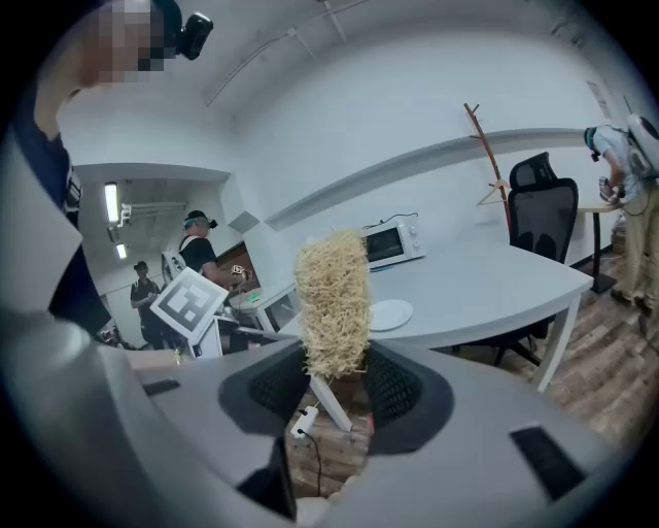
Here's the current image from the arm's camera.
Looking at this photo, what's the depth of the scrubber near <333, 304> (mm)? 97
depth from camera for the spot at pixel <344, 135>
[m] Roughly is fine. 1.09
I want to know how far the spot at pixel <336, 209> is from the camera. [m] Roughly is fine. 1.40
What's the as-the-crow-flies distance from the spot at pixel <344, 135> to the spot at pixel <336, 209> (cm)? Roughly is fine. 65
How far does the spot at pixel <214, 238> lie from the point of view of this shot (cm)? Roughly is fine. 206
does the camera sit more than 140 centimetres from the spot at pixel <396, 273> Nope.
